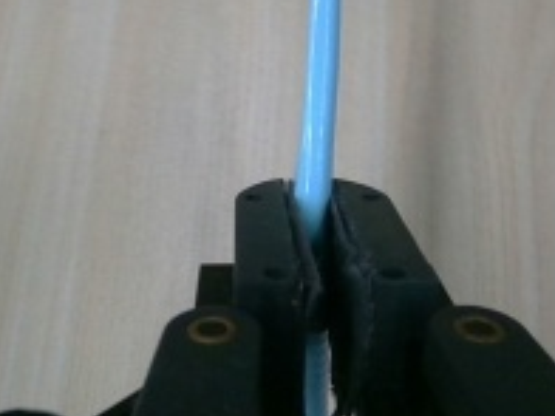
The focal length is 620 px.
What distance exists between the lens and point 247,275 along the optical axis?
80 mm

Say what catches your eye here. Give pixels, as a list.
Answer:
- stick [318, 46]

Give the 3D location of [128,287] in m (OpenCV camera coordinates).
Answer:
(-0.040, 0.021, 0.163)

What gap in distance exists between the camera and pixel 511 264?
0.146 metres

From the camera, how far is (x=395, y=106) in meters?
0.160

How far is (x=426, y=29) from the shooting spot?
163mm

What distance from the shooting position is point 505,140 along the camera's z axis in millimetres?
153

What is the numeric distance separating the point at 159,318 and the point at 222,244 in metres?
0.025

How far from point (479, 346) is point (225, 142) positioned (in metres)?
0.110

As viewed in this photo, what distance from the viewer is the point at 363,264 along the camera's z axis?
0.273 ft

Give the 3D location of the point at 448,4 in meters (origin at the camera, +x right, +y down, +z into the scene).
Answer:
(0.046, -0.055, 0.164)

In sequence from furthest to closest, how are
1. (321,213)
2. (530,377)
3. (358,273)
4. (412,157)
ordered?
(412,157), (321,213), (358,273), (530,377)

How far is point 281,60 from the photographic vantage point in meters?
0.169

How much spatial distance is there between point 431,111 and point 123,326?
9.7 centimetres

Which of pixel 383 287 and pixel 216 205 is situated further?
pixel 216 205

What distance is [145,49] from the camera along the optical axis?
0.178 meters

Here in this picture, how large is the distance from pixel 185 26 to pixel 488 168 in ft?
0.305
